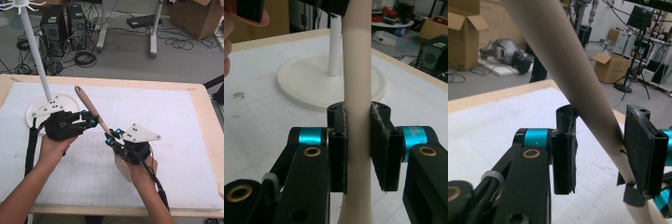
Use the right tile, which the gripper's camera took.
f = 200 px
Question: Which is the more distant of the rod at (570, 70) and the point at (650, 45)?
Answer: the point at (650, 45)

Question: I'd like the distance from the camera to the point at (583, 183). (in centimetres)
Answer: 31.9 centimetres

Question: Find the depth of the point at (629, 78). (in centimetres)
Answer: 311.9 centimetres

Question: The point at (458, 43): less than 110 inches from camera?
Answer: yes

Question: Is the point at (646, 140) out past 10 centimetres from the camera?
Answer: no

